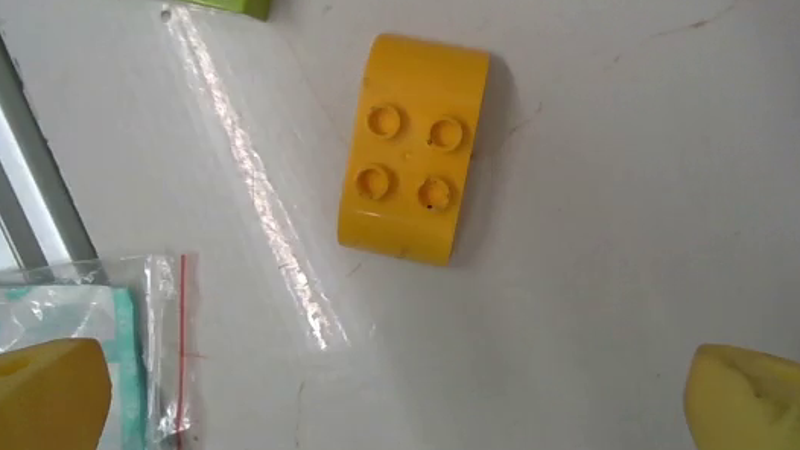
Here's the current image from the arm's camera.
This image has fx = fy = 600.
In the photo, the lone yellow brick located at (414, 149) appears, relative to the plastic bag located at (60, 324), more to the right.
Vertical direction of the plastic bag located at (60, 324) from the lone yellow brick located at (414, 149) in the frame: down
